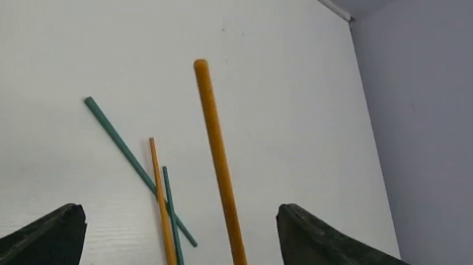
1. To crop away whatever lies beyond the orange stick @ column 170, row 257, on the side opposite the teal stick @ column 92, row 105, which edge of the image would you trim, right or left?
right
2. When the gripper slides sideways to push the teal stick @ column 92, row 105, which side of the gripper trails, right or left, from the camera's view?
right
